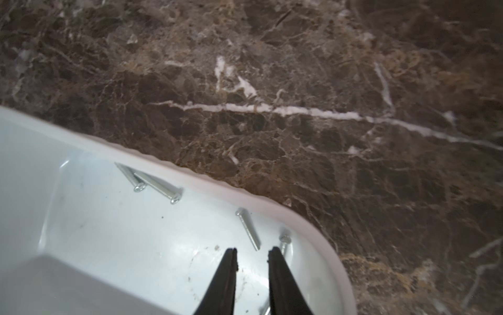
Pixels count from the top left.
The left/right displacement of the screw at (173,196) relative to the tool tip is 6.5 cm to the left.
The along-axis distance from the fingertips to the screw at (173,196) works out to 5.7 cm.
